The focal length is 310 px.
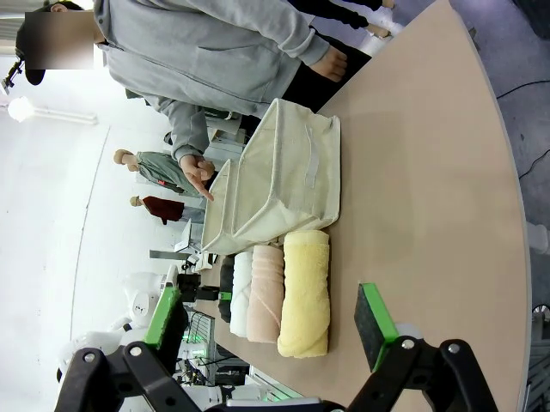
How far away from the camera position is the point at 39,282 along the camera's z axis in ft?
12.011

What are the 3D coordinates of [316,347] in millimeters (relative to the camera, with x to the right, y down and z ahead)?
(65, 216, 464)

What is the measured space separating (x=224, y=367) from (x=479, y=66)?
2.357m

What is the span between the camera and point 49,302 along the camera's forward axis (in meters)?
3.634

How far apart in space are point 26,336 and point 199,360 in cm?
338.6

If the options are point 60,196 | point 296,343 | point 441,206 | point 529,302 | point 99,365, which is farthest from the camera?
point 60,196

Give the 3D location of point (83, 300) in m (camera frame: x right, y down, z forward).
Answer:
(-2.844, 1.318, 3.901)

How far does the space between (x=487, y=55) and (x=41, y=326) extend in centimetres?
552.5

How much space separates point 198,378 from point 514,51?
279.8cm

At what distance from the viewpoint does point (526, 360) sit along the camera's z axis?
7.47 inches

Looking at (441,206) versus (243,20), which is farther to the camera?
(243,20)

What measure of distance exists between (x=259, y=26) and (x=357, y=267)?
0.466 meters

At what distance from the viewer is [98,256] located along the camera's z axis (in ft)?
13.953

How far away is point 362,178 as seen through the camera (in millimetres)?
491

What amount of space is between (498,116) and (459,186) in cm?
9.3

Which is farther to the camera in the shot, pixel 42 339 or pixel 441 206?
pixel 42 339

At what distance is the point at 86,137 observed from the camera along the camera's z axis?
4802 mm

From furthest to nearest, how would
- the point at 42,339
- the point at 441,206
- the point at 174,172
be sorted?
the point at 42,339, the point at 174,172, the point at 441,206

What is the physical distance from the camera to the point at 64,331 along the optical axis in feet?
11.781

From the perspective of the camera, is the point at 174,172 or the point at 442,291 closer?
the point at 442,291

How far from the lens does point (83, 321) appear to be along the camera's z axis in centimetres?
379.0

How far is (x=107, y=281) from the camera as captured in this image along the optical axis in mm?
4177

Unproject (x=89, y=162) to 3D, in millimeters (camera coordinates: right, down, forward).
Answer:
(-3206, -852, 4697)
